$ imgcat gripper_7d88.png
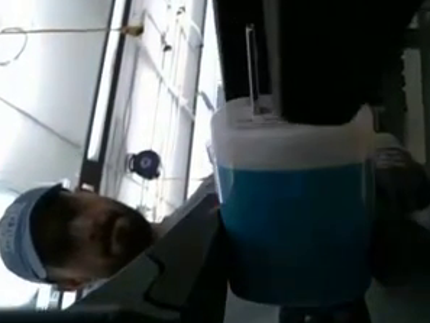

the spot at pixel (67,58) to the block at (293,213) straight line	3.8 m
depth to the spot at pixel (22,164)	3.2 m
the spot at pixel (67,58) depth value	3.6 m
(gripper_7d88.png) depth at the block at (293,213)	0.1 m
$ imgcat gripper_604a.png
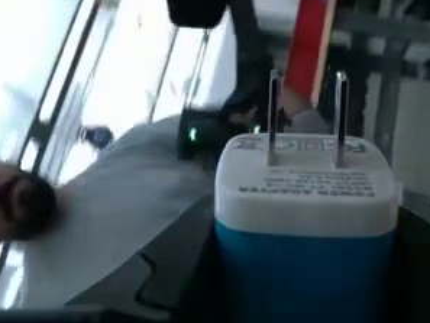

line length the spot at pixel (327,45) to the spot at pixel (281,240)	3.3 m
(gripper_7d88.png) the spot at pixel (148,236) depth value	0.7 m
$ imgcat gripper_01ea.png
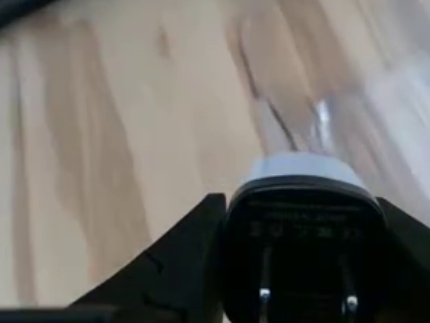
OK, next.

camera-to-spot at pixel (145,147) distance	0.3 m
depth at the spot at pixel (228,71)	0.3 m
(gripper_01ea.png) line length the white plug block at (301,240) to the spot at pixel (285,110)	0.2 m
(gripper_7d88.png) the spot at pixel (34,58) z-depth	3.3 m
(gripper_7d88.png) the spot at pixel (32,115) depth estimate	3.3 m
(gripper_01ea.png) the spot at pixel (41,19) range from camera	0.4 m
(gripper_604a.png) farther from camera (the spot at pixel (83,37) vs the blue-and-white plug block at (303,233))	the spot at pixel (83,37)
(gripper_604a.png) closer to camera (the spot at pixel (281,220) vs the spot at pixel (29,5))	the spot at pixel (281,220)
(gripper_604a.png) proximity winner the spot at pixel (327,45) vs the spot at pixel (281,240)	the spot at pixel (281,240)
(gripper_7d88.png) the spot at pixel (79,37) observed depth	3.7 m
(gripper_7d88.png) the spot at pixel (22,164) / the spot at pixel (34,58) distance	0.7 m
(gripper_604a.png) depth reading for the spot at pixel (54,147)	2.8 m
